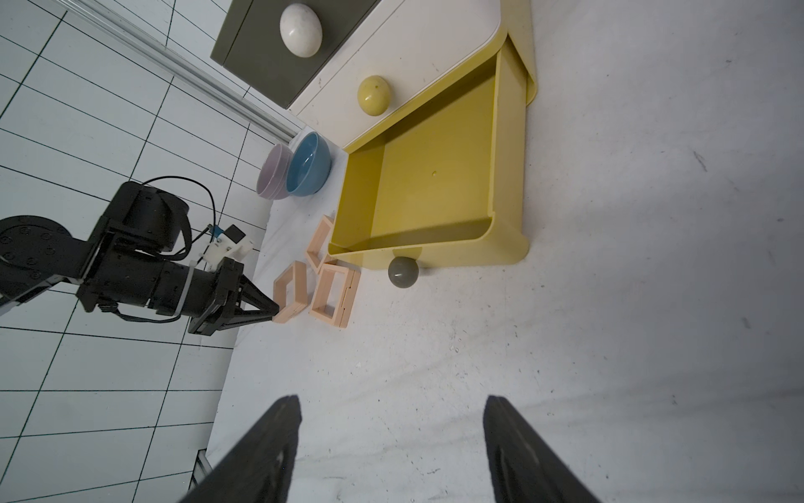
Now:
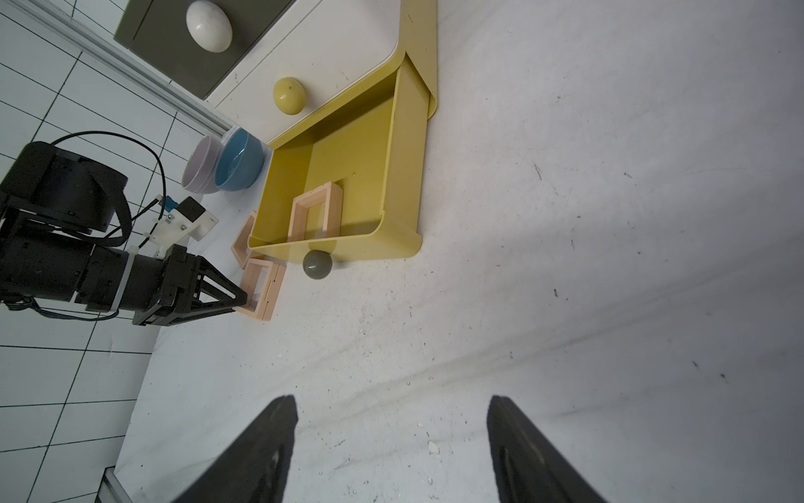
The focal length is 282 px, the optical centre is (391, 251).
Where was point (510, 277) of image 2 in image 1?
[663, 297]
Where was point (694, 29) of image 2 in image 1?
out of view
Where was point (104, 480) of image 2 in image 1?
[198, 461]
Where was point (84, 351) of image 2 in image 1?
[180, 345]
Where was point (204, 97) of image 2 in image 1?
[287, 105]
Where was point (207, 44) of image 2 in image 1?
[298, 49]
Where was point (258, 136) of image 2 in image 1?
[335, 140]
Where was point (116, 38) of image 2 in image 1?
[212, 56]
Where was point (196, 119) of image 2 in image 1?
[266, 129]
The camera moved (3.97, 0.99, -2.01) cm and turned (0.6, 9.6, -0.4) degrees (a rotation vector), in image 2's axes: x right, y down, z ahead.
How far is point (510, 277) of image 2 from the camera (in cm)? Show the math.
Match in image 1: (663, 297)
Lens distortion: small
Corrected for the turn = (663, 297) rotated by (-0.6, -9.6, 0.4) degrees = (584, 295)
Disparity in x = 584 - 510 = 74 px
Pixels from centre = 584 - 391 = 193 px
Depth = (focal length * move right - pixels from centre * move ahead) / disparity = (282 * 3.97 - 193 * (-2.01)) / 74 = (1119.54 - (-387.93)) / 74 = 1507.47 / 74 = 20.4 cm
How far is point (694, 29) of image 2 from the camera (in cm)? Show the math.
Match in image 1: out of view, so can't triangulate
Depth ~ 17.9 cm
